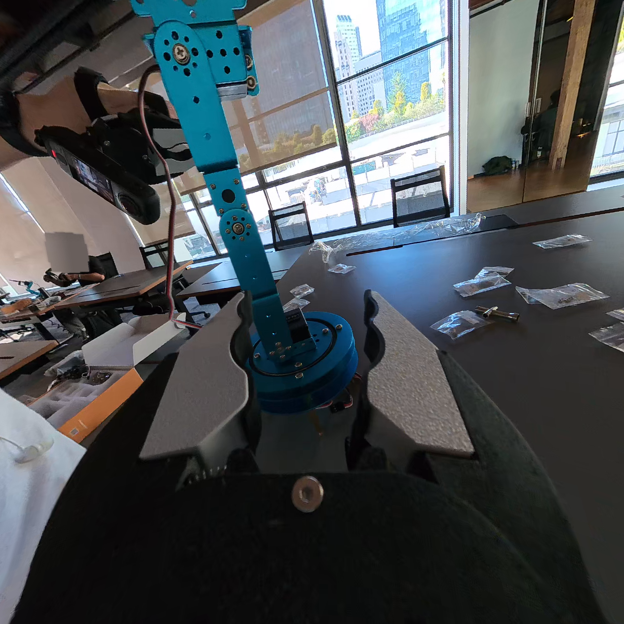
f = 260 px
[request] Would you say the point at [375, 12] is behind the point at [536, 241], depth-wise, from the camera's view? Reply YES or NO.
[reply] YES
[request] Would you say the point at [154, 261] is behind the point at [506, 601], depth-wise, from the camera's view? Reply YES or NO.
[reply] YES
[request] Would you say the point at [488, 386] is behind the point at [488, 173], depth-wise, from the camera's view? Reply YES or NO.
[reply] NO
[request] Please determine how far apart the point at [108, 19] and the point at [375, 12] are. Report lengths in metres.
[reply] It comes to 2.89 meters.
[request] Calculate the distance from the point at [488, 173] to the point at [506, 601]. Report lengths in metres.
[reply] approx 3.75 meters
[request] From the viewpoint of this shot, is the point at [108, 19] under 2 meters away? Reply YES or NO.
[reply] NO
